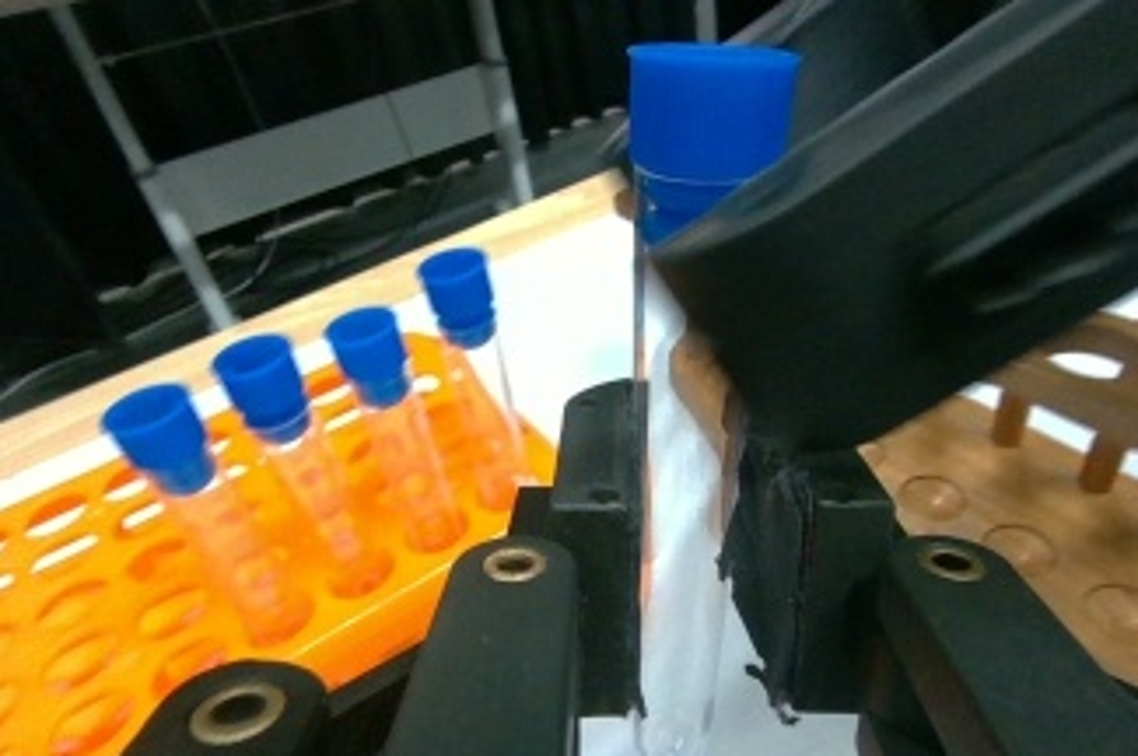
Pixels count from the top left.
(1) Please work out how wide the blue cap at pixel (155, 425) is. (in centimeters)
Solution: That'd be about 1.4 centimeters.
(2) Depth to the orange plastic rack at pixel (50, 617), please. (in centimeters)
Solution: Roughly 20.4 centimeters.
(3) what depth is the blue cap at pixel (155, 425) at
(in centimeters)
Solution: 14.5 centimeters or so.
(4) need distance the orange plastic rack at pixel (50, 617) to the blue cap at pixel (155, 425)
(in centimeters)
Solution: Estimated: 10.3 centimeters.
